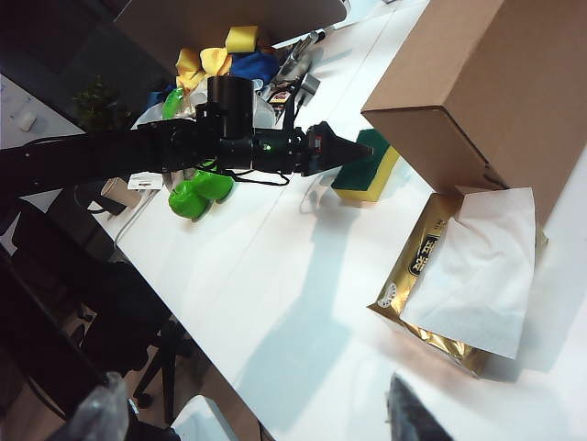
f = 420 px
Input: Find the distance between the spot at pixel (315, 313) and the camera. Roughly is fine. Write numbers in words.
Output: five hundred twenty-one millimetres
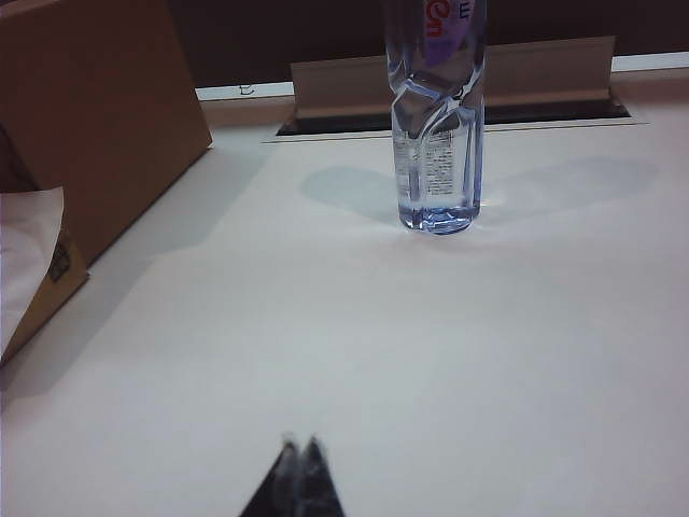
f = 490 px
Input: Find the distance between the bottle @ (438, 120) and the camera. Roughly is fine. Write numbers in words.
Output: three hundred eighteen millimetres
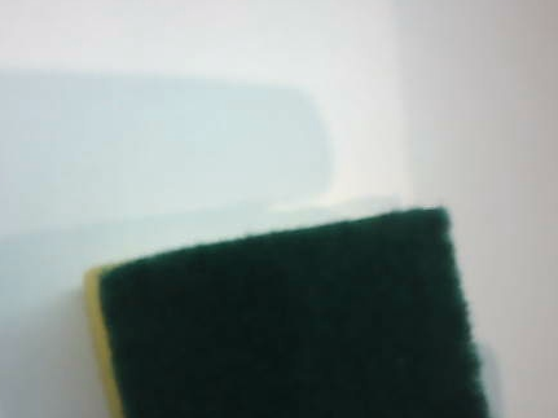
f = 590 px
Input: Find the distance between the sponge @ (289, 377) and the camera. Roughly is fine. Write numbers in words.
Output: ninety-eight millimetres
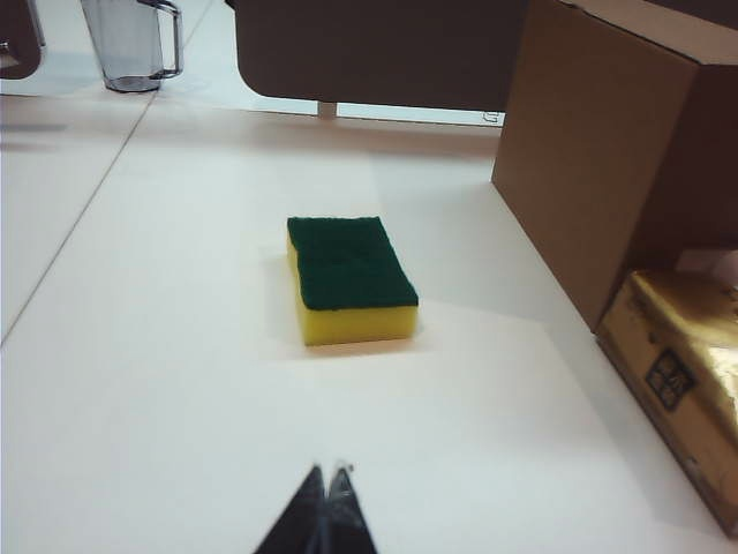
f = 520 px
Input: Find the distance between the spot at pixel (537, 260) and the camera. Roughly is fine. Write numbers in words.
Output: four hundred twenty millimetres
